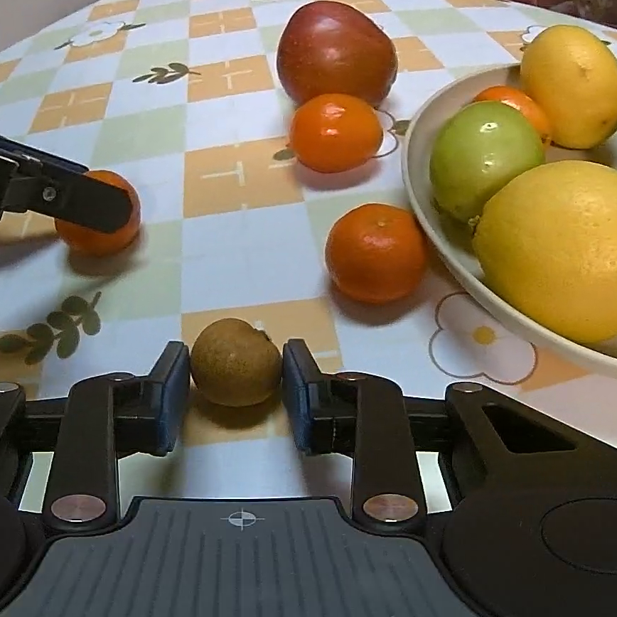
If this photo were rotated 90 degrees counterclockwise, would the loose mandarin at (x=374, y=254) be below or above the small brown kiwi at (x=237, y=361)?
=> Above.
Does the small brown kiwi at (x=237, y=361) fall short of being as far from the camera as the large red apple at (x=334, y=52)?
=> Yes.
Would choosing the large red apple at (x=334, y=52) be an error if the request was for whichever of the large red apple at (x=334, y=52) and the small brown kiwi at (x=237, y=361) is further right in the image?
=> No.
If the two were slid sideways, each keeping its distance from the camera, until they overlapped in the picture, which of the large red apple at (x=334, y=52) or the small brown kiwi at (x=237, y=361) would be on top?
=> The small brown kiwi.
